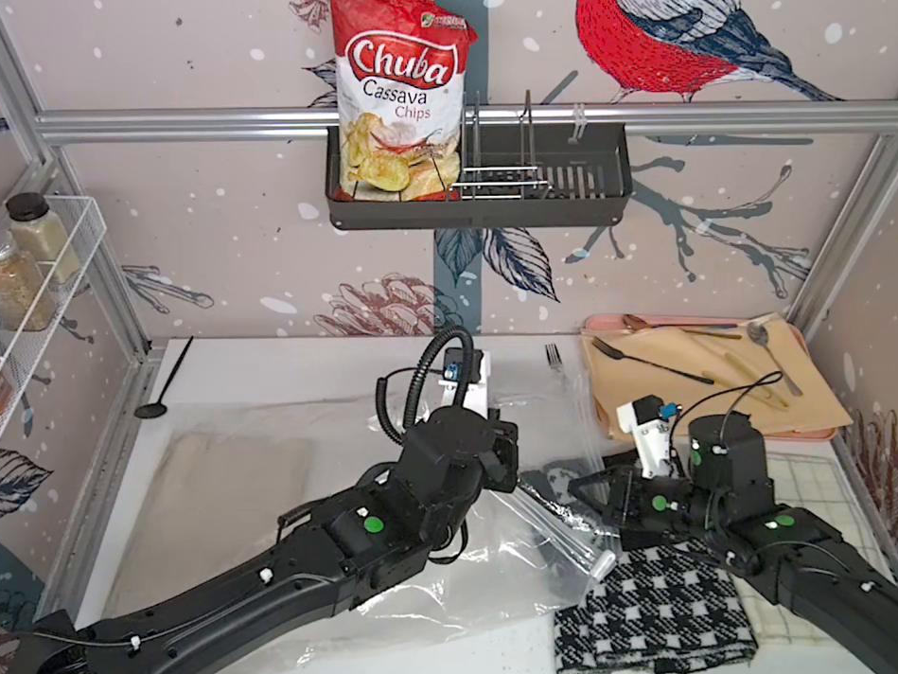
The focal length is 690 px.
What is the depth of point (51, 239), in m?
0.84
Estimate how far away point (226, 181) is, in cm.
104.5
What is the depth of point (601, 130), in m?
0.94
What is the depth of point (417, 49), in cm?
78.7
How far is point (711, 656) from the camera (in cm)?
83.7
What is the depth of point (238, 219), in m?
1.11
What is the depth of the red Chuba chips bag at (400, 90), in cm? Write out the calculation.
Physical size ~ 15.7 cm
Endpoints: (336, 90), (465, 90)
Apparent size = 465 - 336 = 129 px
Depth = focal length * physical size / apparent size = 690 * 15.7 / 129 = 84.0 cm
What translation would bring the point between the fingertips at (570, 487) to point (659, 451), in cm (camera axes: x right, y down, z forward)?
8.5, -4.8, -6.5
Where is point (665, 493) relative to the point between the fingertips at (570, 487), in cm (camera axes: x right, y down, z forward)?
7.9, -0.7, -10.3
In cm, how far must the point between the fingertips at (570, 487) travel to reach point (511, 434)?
20.6
